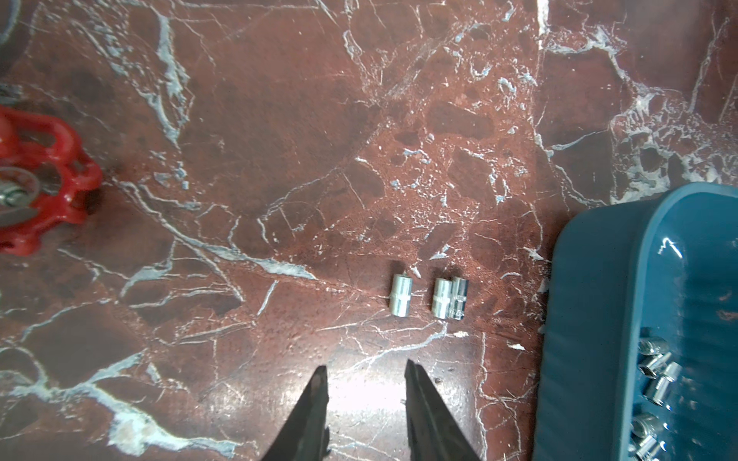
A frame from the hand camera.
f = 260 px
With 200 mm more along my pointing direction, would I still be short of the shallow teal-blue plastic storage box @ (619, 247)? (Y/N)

N

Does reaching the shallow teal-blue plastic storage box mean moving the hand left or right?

right

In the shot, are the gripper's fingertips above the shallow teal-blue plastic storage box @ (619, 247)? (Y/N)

N

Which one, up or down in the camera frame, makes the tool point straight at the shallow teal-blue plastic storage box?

up

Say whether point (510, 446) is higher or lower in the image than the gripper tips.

lower

